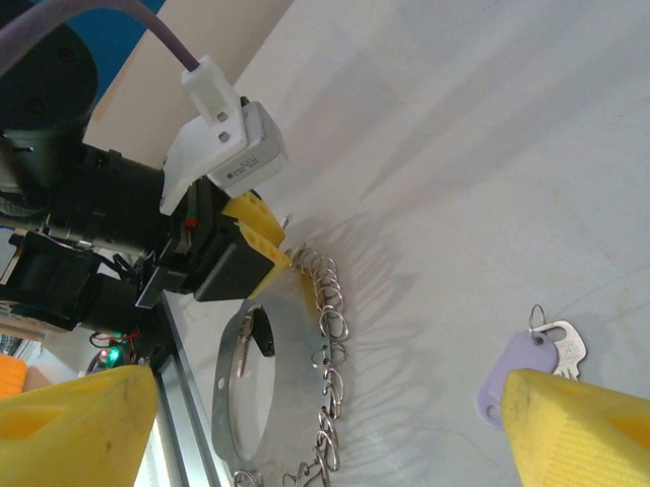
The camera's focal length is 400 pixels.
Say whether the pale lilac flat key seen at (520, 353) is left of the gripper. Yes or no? No.
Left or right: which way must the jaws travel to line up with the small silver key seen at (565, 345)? right
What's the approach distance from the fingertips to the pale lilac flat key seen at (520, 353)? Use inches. 3.0
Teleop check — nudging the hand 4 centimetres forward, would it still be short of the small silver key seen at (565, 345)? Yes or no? Yes.
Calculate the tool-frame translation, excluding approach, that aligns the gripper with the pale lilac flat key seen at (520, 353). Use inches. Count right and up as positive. (3.6, -2.3)
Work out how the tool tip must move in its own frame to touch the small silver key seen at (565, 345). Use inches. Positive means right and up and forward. (4.2, -1.9, 2.7)
